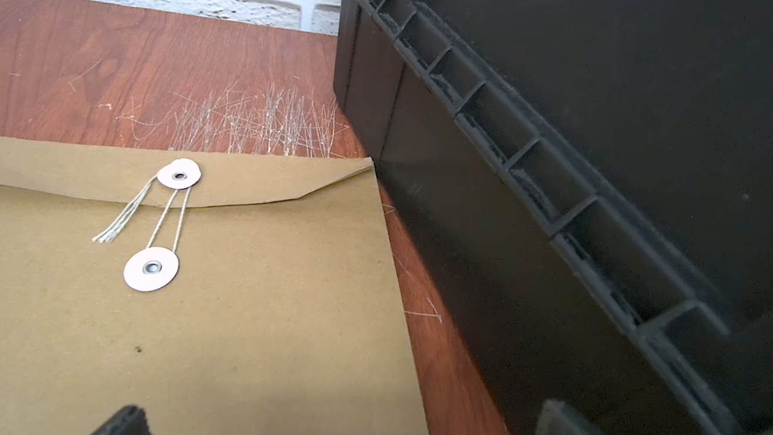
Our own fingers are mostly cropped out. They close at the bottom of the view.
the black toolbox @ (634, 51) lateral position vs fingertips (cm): right 7
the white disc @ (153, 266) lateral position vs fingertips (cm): left 9
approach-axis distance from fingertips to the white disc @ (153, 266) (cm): 9
